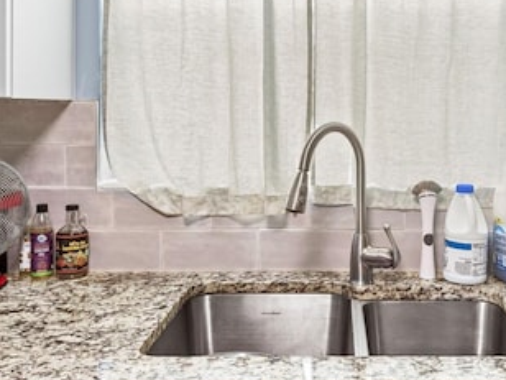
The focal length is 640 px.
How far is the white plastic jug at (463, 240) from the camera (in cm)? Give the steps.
Edges: (468, 183), (464, 285)
Real size ≈ 25.7 cm
Size in the image = sqrt((468 - 464)^2 + (285 - 183)^2) = 102 px
Depth = focal length * real size / size in the image = 640 * 25.7 / 102 = 161.3 cm
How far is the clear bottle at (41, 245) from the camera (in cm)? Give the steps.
Edges: (41, 202), (41, 278)
Real size ≈ 19.5 cm
Size in the image = 278 - 202 = 76 px
Depth = focal length * real size / size in the image = 640 * 19.5 / 76 = 164.2 cm
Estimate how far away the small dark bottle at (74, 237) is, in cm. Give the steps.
Edges: (72, 203), (72, 278)
Real size ≈ 19.5 cm
Size in the image = 278 - 203 = 75 px
Depth = focal length * real size / size in the image = 640 * 19.5 / 75 = 166.4 cm
